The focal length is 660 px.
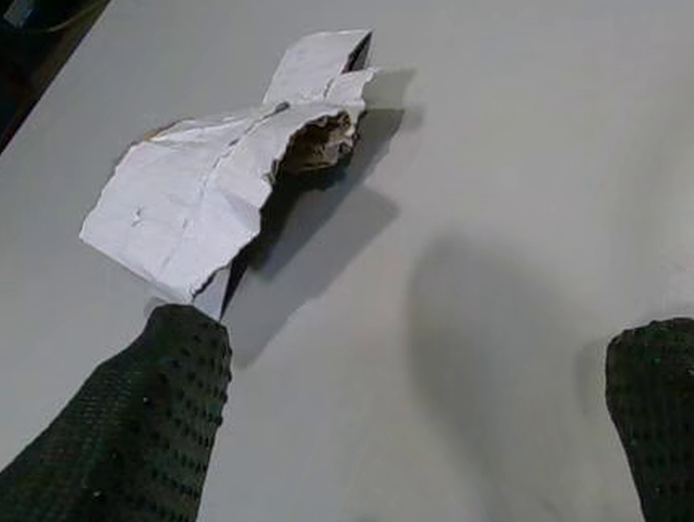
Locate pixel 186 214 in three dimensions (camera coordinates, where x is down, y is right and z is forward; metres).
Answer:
(-0.012, -0.042, 0.174)

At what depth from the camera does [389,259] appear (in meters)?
0.158

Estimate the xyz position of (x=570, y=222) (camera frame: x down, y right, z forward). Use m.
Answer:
(-0.007, 0.044, 0.126)

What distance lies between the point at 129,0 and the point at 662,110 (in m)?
0.391

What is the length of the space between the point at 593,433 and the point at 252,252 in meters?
0.123

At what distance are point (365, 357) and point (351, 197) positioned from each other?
52 mm

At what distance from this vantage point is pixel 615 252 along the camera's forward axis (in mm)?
117

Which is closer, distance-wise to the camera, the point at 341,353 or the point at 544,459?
the point at 544,459

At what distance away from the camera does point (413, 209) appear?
0.529 ft

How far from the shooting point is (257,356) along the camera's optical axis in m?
0.175

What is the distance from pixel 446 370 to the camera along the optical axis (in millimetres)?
130

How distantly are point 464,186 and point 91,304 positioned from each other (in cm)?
16.0

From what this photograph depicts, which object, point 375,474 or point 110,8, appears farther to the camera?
point 110,8

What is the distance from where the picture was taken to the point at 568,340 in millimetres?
114

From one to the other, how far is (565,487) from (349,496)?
46 mm

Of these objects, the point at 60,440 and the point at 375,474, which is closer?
the point at 60,440

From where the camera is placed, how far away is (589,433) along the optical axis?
10.3 centimetres

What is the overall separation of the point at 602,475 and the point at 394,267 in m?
0.072

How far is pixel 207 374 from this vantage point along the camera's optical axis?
8.9 centimetres

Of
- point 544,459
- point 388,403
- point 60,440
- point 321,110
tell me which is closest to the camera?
point 60,440

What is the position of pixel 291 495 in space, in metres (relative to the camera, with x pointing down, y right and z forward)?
(0.051, -0.012, 0.140)

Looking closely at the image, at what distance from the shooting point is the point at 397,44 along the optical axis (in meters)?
0.199

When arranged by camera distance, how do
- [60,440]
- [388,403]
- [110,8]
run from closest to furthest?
[60,440] → [388,403] → [110,8]
